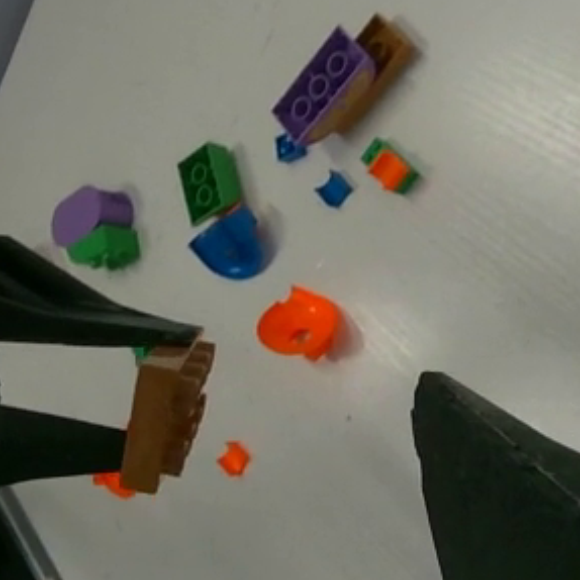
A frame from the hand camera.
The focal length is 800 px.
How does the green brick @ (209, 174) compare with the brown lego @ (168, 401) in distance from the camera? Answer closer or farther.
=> farther
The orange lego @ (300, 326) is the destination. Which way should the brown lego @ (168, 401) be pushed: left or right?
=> right
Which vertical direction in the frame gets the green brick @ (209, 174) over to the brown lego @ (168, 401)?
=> down
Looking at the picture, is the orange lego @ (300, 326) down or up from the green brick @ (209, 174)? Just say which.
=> down
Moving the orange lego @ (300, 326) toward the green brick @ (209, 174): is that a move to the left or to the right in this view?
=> left
